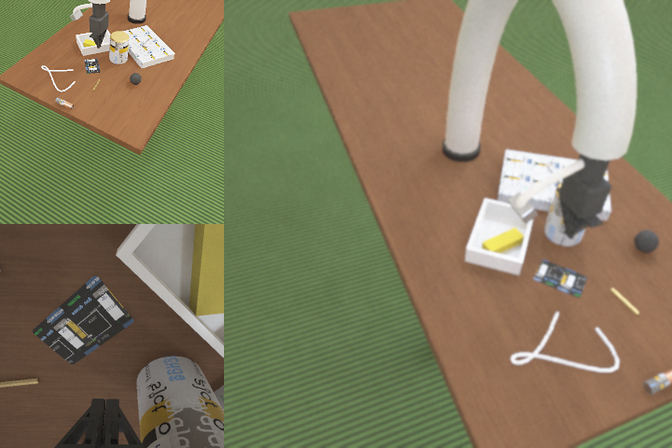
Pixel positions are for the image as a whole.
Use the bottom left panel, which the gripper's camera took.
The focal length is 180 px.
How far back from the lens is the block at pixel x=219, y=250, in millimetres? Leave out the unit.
121
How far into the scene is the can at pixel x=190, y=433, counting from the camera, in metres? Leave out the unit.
0.11
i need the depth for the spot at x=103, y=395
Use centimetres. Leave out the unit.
23
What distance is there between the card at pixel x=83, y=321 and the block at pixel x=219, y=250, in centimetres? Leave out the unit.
12
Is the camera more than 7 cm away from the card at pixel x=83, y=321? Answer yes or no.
yes
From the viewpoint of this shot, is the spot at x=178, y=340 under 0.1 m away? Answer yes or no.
no
